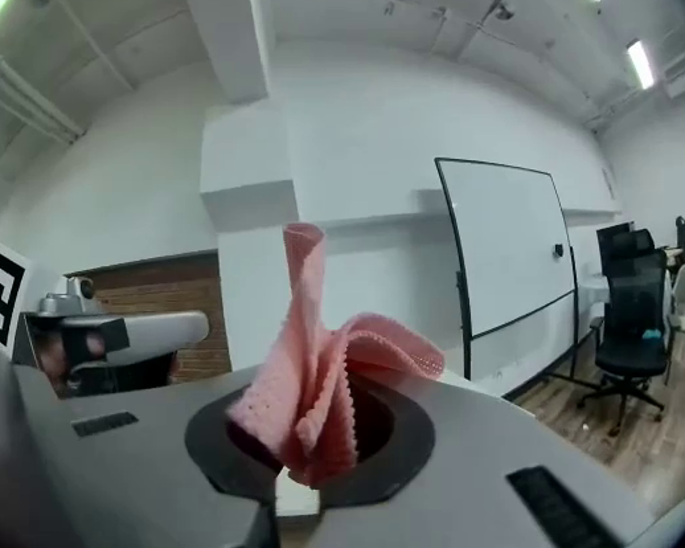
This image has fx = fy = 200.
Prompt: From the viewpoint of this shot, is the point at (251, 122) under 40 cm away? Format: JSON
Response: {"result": false}

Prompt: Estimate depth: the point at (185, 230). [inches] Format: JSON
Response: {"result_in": 32.0}

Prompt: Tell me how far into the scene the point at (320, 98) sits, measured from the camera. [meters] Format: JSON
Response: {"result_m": 0.939}

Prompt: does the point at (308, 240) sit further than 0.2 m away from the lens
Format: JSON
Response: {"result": false}

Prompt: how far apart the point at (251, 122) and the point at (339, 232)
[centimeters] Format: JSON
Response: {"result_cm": 70.1}

